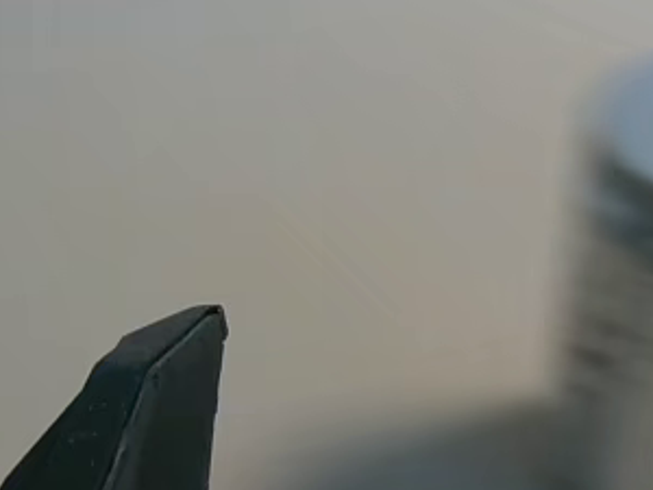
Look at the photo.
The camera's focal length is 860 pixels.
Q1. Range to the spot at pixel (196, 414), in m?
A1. 0.110 m.

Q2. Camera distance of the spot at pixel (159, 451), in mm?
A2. 96 mm.

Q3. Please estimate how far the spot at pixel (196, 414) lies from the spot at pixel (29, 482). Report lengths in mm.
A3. 29 mm.

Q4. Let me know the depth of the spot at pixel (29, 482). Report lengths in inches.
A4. 3.3 in.

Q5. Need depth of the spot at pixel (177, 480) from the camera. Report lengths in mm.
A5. 101 mm.

